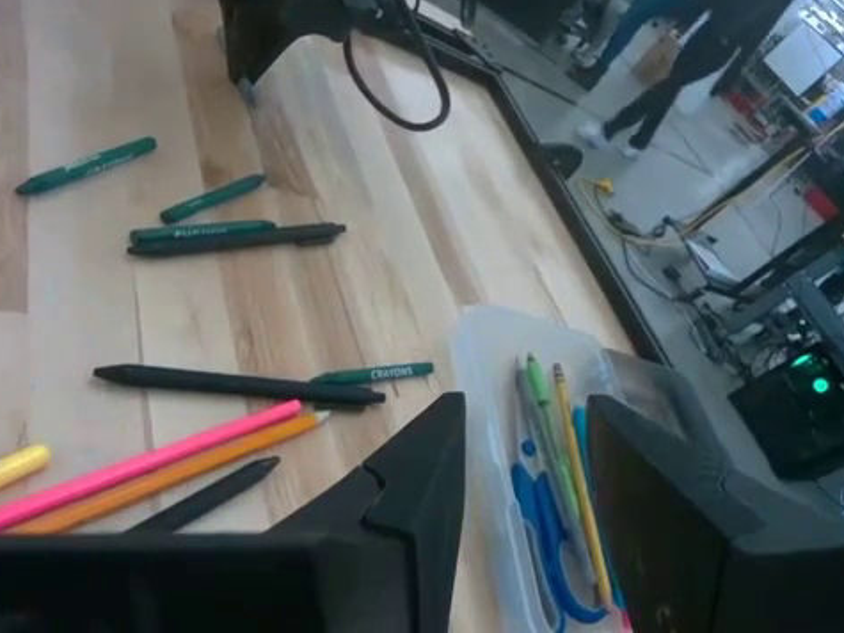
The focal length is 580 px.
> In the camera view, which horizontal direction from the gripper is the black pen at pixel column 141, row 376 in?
left
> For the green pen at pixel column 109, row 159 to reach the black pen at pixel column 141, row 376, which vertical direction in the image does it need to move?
down
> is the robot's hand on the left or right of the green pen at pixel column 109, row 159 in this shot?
right
